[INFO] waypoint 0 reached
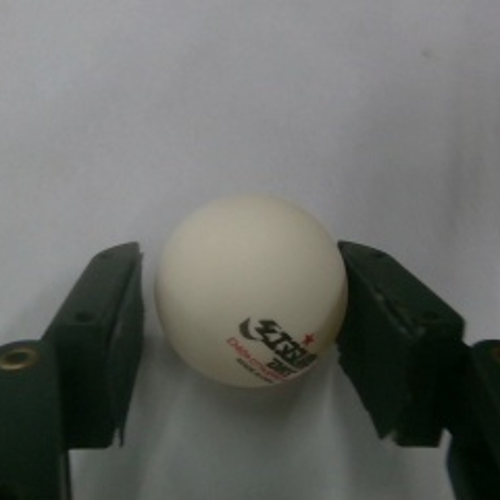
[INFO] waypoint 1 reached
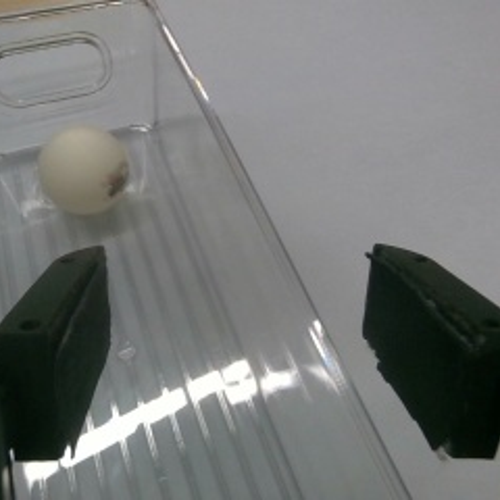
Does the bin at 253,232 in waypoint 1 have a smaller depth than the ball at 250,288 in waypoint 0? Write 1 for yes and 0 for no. 0
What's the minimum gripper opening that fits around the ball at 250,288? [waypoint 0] 3.2 cm
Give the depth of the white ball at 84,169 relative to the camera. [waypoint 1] 19.7 cm
